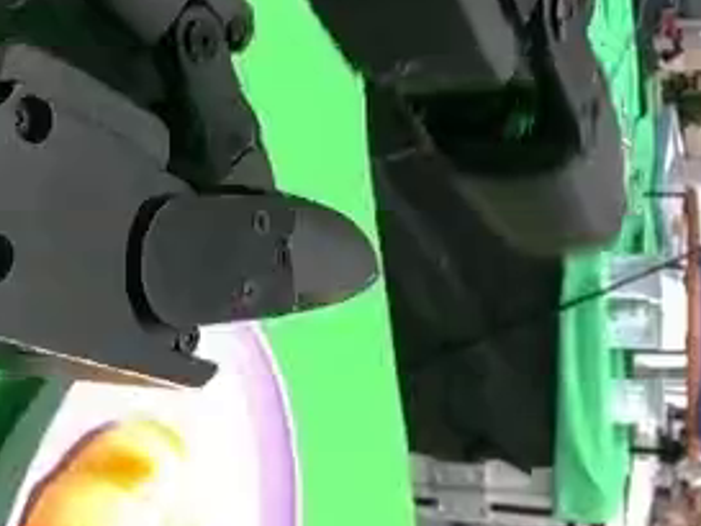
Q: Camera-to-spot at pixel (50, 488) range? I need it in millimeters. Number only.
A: 297
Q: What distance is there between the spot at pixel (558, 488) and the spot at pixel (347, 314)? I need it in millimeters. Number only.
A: 623
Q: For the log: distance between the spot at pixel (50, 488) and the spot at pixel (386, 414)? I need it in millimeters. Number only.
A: 352
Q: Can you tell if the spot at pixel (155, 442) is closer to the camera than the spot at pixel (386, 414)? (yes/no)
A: yes
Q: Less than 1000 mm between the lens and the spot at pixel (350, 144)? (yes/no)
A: yes
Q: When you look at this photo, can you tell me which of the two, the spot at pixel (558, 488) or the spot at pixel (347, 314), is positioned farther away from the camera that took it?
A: spot at pixel (558, 488)
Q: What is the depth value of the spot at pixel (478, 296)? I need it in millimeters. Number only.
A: 1077
